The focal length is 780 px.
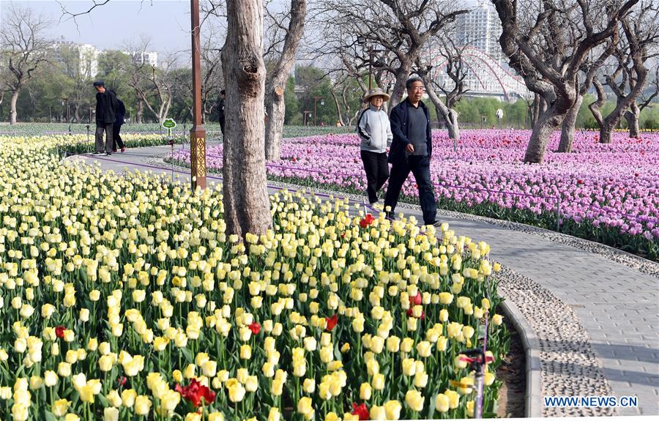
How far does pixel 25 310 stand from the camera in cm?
420

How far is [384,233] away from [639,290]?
2.19 m

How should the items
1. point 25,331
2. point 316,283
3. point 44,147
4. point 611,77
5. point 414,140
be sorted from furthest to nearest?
point 611,77 → point 44,147 → point 414,140 → point 316,283 → point 25,331

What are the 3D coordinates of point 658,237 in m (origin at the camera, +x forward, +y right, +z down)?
(8.15, 3.45, 0.28)

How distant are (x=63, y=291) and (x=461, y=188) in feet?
24.7

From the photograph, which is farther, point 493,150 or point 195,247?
point 493,150

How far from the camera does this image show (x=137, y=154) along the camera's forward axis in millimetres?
23984

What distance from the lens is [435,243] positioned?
19.7ft

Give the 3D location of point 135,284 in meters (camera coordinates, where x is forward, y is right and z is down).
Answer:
(4.92, -1.23, 0.47)

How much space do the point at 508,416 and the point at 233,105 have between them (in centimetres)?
422

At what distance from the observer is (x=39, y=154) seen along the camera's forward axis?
1645 centimetres

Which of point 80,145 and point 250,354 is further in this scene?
point 80,145

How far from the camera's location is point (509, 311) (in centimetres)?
560

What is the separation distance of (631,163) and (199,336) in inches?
654

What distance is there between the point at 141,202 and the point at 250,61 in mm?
2633

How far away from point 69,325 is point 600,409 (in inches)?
114

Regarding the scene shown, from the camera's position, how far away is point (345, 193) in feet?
43.1

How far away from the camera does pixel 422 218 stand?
1025 centimetres

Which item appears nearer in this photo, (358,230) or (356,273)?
(356,273)

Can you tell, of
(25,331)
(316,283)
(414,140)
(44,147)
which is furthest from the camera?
(44,147)

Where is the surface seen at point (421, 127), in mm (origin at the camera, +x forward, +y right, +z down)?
(8562, 1013, -912)

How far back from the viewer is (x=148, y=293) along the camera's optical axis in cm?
521

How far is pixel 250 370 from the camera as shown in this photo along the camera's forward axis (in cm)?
385
